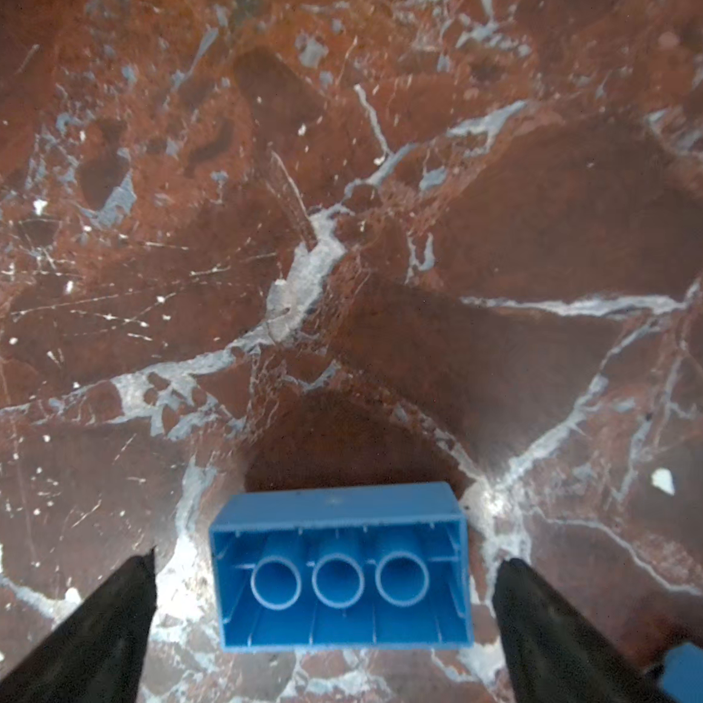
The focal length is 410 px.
The gripper tips — how far from the blue lego @ (340, 568) in centimetres? Answer: 1.6 centimetres
